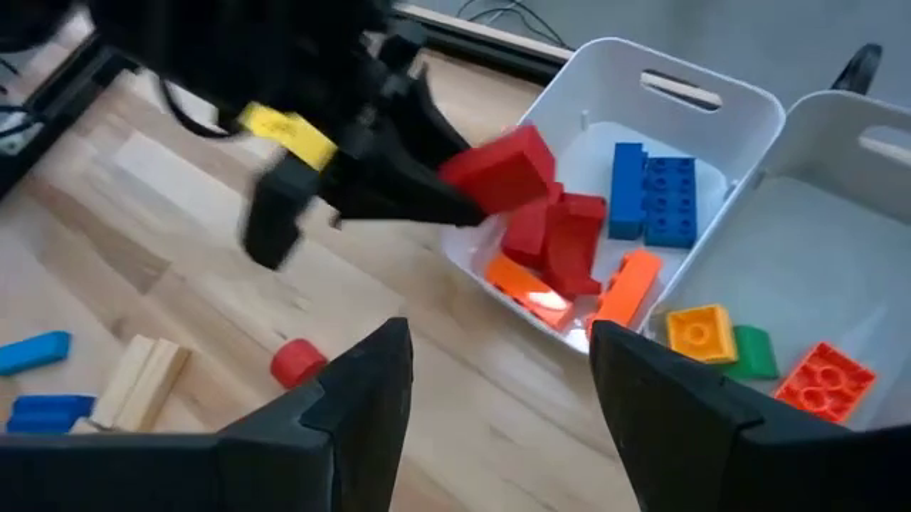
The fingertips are 0.227m off the table.
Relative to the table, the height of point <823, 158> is 0.033m.
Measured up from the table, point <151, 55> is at 0.214m.
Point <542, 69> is 0.018m above the table.
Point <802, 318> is 0.000m above the table.
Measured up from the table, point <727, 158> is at 0.026m.
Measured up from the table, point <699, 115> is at 0.048m.
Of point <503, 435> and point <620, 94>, point <620, 94> is higher.
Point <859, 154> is 0.045m above the table.
